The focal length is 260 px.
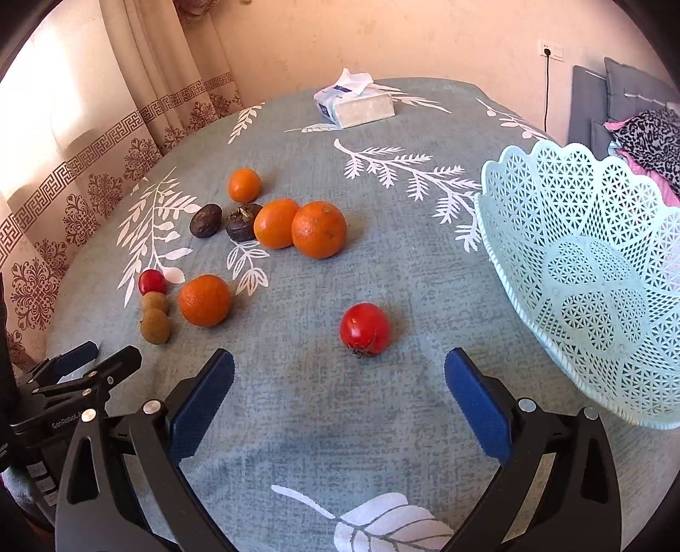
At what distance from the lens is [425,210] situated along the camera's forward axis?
0.650 ft

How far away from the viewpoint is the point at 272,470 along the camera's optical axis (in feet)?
0.335

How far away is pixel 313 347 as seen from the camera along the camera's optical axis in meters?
0.145

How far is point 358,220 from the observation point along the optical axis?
207 millimetres

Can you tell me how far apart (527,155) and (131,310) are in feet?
1.248

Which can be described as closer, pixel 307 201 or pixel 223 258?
pixel 223 258

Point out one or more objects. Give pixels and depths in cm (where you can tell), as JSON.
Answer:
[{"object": "tomato", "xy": [365, 329], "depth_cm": 12.5}, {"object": "basket", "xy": [595, 271]}]

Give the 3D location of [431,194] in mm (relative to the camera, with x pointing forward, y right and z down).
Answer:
(211, 82, -74)

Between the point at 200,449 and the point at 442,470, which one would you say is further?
the point at 200,449

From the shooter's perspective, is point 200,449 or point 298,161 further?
point 298,161

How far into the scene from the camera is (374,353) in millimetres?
130

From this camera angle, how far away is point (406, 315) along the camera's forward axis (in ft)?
0.480

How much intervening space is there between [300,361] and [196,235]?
0.182 metres

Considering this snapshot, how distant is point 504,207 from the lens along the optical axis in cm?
14.5

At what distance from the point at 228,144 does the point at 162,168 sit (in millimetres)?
194

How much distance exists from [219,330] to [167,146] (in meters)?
0.709

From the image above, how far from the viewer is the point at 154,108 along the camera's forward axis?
0.475m

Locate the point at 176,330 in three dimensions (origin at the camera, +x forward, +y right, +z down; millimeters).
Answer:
(174, -125, 41)
